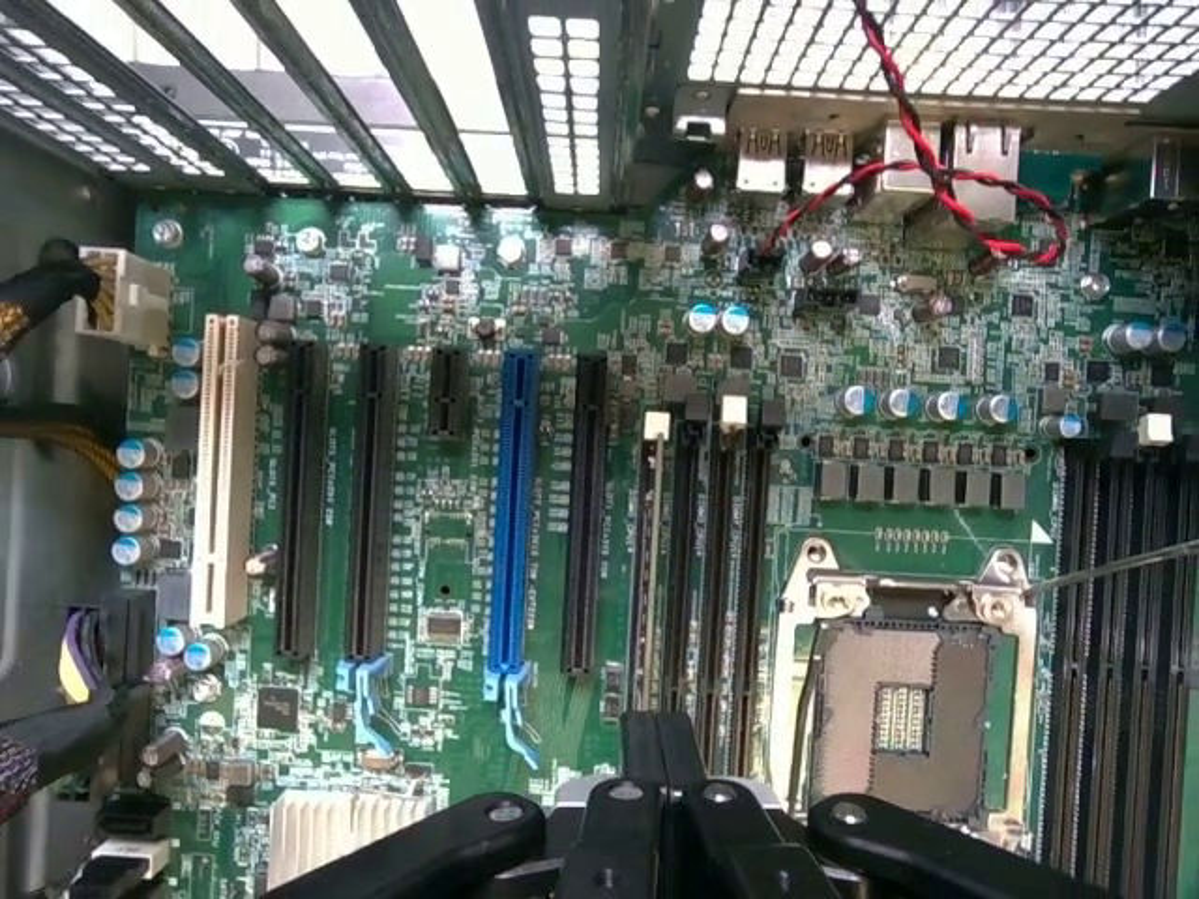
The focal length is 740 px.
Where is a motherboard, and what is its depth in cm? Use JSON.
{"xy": [489, 482], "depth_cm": 21.6}
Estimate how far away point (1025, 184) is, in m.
0.20
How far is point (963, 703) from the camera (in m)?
0.21
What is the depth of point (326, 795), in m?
0.21
